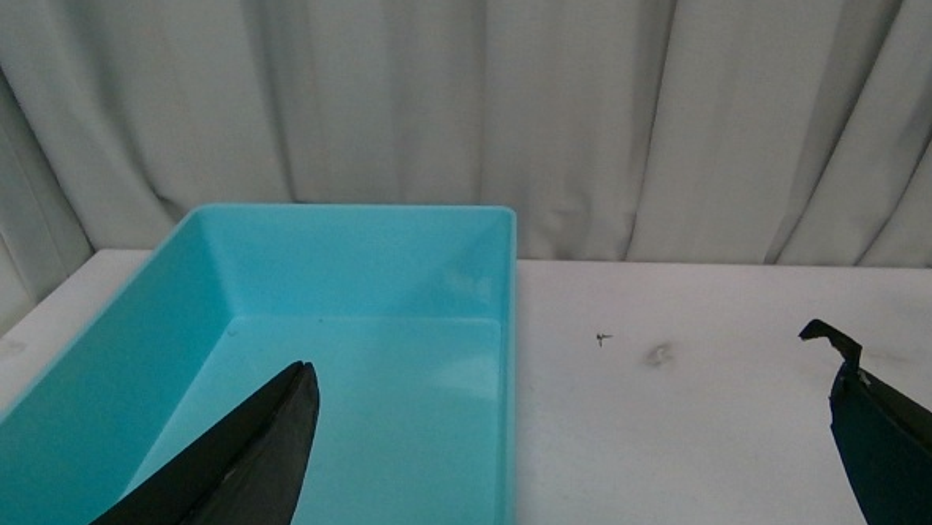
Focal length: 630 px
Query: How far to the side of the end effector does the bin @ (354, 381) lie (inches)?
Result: left: 4.6 inches
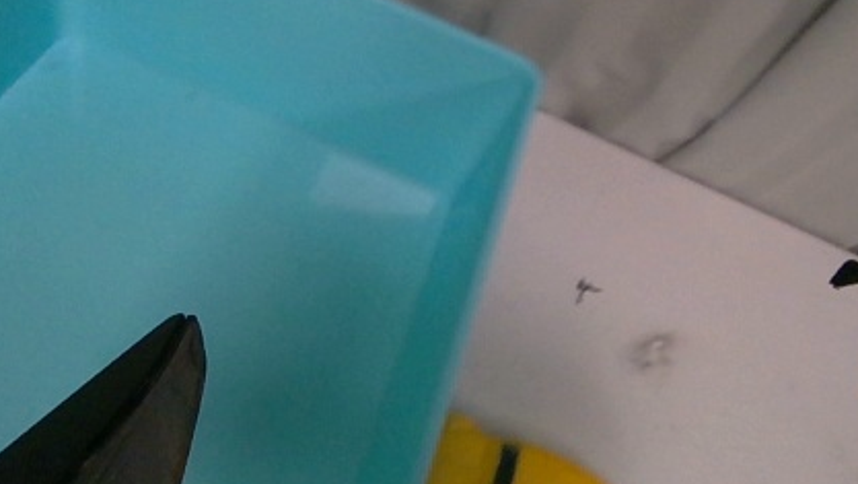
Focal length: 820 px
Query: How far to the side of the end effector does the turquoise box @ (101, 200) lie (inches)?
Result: left: 6.6 inches
